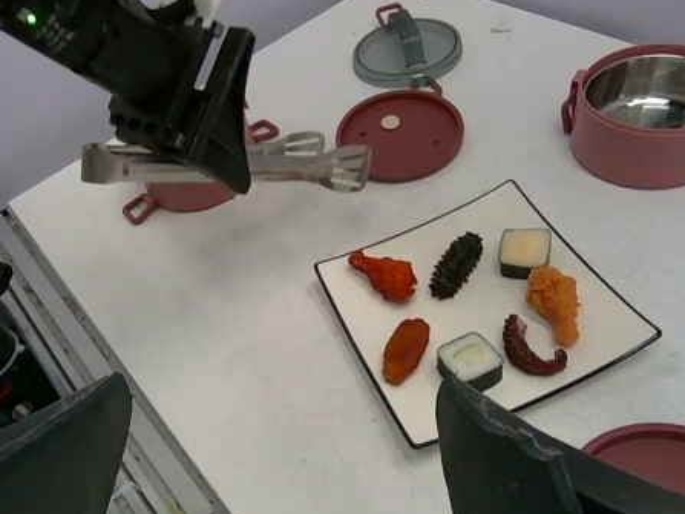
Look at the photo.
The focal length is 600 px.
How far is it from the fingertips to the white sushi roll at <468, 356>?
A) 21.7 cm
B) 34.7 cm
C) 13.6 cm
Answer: B
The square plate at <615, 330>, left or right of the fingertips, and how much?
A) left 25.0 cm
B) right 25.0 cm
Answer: B
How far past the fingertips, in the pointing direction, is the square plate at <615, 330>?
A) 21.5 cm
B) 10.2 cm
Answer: A
